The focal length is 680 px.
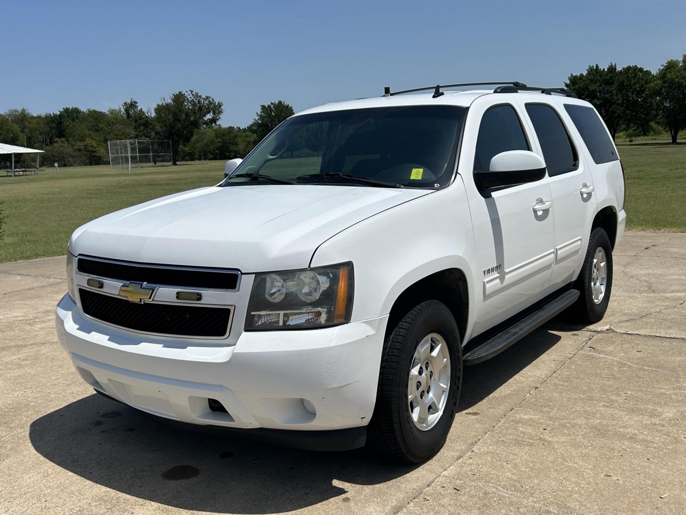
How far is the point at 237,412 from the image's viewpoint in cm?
294

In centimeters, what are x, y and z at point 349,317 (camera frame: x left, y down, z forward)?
(-3, 26, 291)

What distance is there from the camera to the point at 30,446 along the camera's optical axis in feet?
12.6

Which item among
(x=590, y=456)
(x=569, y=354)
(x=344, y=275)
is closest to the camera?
(x=344, y=275)

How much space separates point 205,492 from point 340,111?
269 centimetres

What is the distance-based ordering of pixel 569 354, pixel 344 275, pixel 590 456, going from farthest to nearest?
pixel 569 354
pixel 590 456
pixel 344 275

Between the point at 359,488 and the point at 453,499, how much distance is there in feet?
1.47

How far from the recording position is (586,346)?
5391mm

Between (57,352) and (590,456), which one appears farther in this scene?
(57,352)

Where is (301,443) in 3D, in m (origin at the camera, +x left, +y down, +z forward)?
(0.18, 0.82, 3.02)

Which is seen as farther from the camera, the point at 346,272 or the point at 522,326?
the point at 522,326

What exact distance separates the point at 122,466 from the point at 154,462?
0.52 feet

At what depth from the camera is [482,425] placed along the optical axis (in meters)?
3.91

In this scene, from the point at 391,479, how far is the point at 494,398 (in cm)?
126

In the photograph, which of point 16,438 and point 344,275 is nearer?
point 344,275

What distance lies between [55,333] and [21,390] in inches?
59.6

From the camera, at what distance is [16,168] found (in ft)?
251

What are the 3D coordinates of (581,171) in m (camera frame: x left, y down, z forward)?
(-1.88, -0.68, 5.39)

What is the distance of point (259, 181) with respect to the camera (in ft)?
14.6

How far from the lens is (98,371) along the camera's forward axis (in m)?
3.27

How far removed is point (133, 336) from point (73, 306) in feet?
2.25

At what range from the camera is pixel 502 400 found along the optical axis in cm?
429

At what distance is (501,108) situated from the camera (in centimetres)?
461
